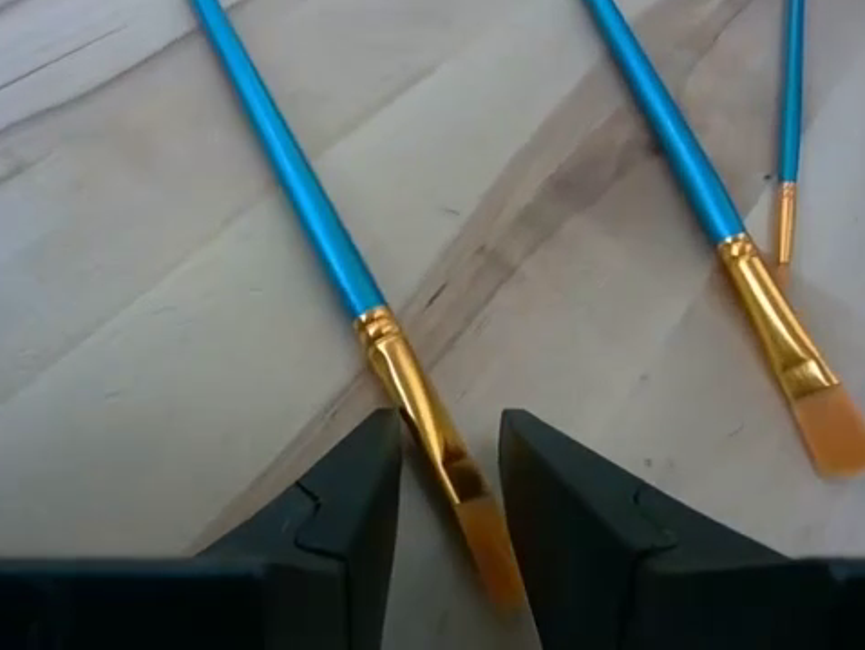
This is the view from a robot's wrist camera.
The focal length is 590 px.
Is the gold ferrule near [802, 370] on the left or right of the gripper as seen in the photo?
Right

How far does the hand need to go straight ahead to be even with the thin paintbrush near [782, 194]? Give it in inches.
1 in

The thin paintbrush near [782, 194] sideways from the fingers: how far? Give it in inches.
Right by 3 in

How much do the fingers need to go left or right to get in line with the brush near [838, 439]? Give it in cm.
Right by 6 cm

